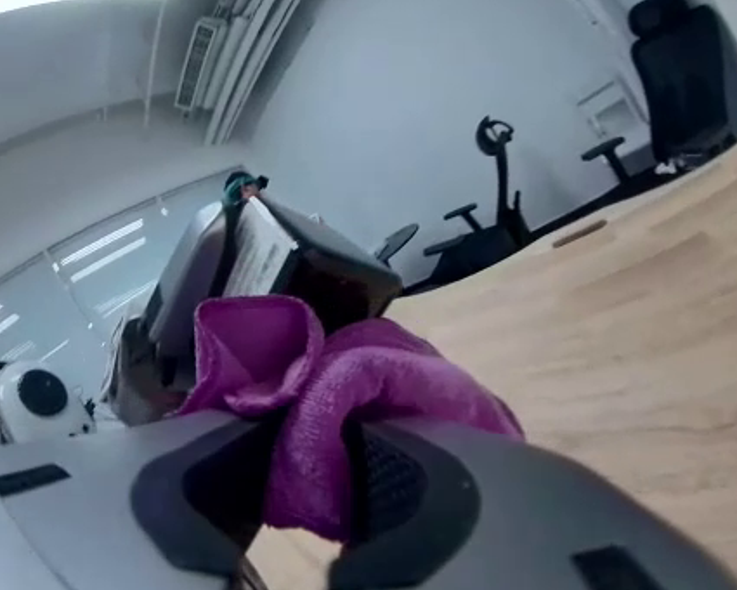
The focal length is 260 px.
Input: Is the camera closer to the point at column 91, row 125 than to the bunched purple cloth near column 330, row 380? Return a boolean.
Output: False
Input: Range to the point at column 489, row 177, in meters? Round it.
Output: Approximately 1.85m
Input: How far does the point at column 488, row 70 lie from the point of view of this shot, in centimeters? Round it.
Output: Approximately 140cm
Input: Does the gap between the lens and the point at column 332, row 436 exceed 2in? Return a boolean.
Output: True
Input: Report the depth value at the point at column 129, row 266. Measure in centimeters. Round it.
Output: Approximately 158cm
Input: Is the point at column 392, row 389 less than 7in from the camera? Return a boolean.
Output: True
